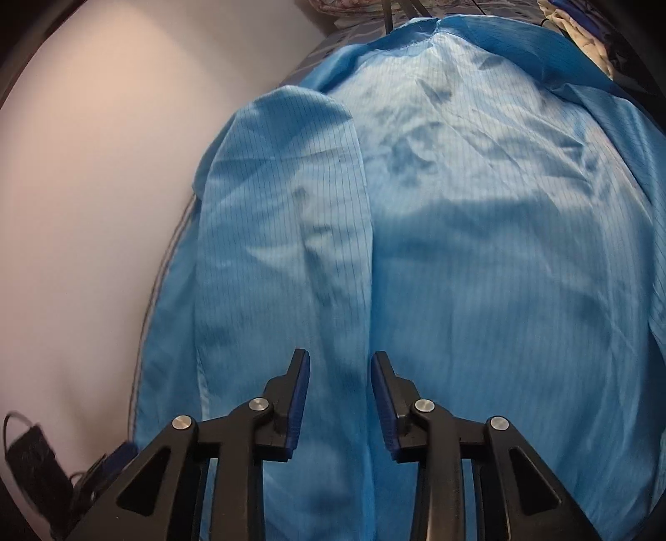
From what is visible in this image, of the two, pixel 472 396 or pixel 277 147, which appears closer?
pixel 472 396

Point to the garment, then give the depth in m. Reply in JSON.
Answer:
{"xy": [478, 249], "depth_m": 0.130}

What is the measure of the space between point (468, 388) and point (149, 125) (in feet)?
1.77

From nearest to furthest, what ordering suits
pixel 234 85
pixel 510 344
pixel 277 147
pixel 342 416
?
pixel 510 344 < pixel 342 416 < pixel 277 147 < pixel 234 85

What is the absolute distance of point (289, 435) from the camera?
0.232 feet

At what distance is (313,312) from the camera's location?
0.539 ft

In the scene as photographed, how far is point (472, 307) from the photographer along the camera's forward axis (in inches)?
4.81

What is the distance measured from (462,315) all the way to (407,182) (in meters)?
0.10

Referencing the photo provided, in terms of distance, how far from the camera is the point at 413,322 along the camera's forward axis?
5.24 inches

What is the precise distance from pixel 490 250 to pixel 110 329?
47.3 cm

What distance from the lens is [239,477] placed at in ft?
0.16

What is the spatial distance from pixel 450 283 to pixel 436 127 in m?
0.14

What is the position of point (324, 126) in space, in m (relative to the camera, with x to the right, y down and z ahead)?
(-0.005, -0.158, 0.224)

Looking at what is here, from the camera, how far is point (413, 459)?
6.6cm

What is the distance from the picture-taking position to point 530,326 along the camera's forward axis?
0.337ft

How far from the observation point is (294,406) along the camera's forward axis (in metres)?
0.08

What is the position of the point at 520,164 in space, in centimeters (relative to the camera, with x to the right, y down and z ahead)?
(13.4, -8.5, 13.1)

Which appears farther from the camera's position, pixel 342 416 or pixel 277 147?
pixel 277 147
